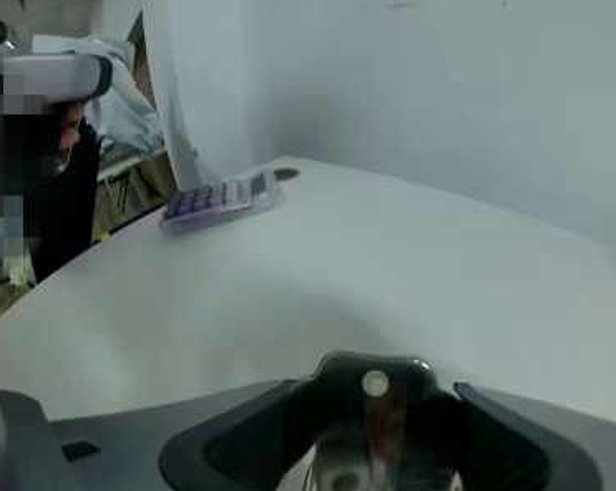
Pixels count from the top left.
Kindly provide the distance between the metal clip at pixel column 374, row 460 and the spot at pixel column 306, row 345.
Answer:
8.7 cm
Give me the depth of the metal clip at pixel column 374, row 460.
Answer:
8.0 cm
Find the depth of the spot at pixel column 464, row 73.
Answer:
31.2 cm
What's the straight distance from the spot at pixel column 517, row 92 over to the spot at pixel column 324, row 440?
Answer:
47.3 cm
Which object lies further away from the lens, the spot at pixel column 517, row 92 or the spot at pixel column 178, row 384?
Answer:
The spot at pixel column 517, row 92
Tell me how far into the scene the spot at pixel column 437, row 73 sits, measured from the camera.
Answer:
34.4 cm
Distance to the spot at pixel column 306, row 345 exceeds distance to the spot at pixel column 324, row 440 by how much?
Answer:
7.2 cm
